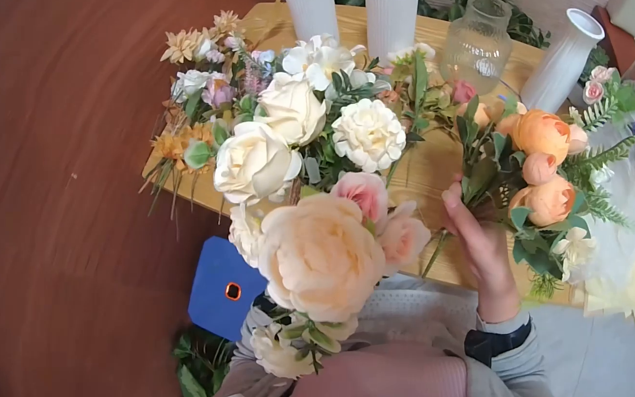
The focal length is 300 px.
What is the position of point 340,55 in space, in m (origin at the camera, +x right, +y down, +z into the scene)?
(0.012, -0.098, 0.189)

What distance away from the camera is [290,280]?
0.137 metres

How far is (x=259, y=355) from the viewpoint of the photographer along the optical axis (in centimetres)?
16.0

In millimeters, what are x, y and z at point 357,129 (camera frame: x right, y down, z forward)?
(22, -39, 162)

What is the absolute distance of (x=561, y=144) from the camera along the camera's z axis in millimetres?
158

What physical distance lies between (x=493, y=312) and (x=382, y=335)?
0.239 metres

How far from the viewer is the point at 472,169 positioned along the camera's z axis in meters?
0.281

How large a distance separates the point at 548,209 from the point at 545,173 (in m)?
0.029

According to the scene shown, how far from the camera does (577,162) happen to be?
0.166 metres

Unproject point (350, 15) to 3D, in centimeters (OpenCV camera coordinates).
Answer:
(6.6, -47.7, 66.9)

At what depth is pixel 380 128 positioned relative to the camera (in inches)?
6.28

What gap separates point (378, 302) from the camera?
622 millimetres

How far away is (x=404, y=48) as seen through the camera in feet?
1.642

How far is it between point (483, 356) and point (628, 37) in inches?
71.29

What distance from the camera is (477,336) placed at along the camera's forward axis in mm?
295

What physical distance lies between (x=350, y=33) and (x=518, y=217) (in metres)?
0.625
